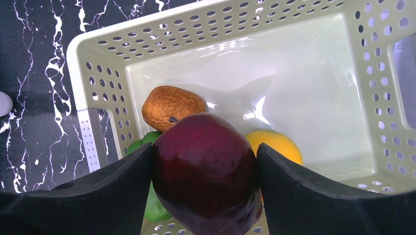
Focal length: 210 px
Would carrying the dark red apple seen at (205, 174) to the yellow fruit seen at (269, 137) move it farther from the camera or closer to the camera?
farther

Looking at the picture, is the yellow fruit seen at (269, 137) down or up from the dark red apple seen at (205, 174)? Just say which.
up

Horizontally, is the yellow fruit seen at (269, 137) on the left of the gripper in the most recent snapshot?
no

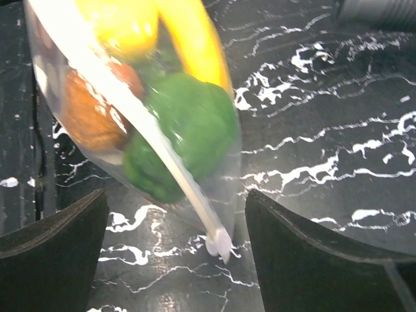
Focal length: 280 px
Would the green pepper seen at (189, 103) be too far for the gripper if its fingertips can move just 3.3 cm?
yes

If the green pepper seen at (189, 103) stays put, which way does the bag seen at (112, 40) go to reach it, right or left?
right

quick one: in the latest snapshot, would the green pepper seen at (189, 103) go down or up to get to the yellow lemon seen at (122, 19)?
up

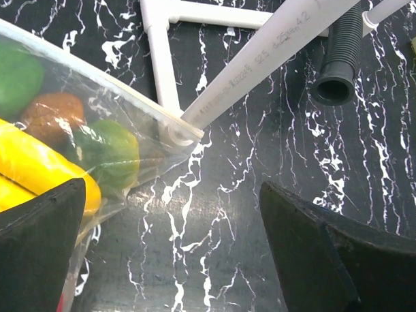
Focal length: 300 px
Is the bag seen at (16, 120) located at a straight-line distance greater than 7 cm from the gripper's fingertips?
yes

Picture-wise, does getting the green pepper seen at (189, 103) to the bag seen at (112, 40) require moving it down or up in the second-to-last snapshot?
up

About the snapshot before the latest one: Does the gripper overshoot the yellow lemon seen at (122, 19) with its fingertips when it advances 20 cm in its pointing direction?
yes

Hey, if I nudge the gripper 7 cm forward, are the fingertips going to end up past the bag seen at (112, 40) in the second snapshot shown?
no

